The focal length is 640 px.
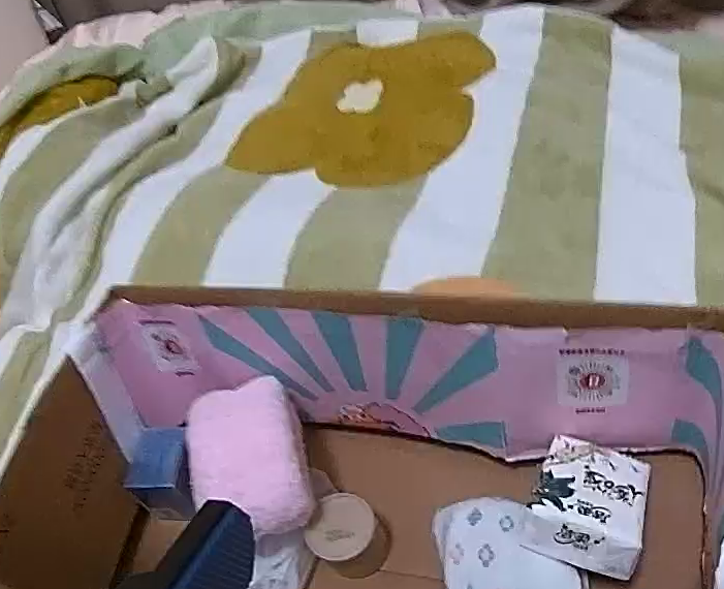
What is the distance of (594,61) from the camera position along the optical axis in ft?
1.84

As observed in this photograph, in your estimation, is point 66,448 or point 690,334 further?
point 66,448

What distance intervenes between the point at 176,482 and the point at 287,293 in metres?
0.12

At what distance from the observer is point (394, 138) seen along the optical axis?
21.47 inches

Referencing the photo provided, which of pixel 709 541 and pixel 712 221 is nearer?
pixel 709 541

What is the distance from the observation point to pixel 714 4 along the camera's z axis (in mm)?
659

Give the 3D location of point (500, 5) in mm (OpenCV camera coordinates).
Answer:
(151, -349, 695)

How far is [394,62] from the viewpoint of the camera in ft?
2.07

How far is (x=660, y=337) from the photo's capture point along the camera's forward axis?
224 mm

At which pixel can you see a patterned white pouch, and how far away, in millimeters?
[513, 576], 223 millimeters

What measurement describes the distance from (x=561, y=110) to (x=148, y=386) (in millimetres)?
398

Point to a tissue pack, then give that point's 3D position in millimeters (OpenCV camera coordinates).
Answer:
(591, 503), at (87, 82, 227)

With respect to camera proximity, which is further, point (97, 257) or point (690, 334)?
point (97, 257)

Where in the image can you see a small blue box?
(159,462)

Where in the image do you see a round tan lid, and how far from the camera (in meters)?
(343, 526), 0.277 meters

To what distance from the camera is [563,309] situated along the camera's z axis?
0.23 meters

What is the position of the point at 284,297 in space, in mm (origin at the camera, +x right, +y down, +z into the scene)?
(-35, 1, 288)

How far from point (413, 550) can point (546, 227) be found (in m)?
0.24

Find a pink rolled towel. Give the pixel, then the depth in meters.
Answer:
(250, 462), 0.273 meters

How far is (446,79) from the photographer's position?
0.58m

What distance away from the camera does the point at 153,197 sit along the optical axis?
0.56 metres

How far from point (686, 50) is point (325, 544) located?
0.58 meters
